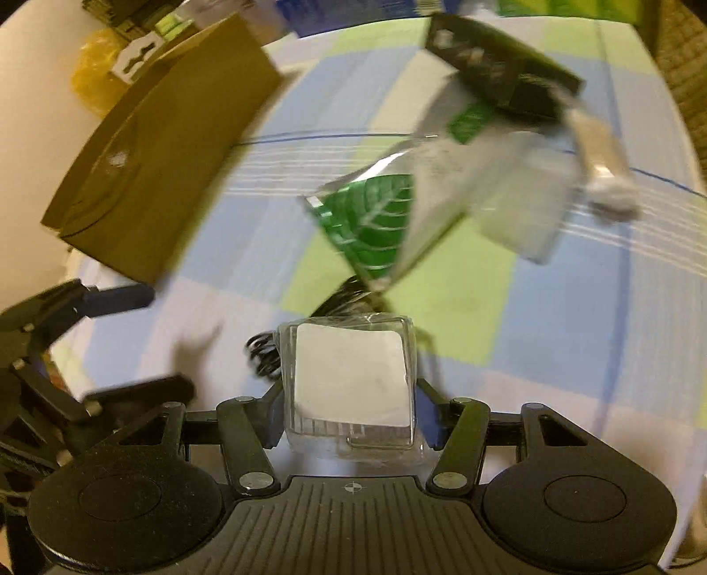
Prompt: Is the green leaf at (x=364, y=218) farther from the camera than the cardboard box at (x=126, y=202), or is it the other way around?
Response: I think the cardboard box.

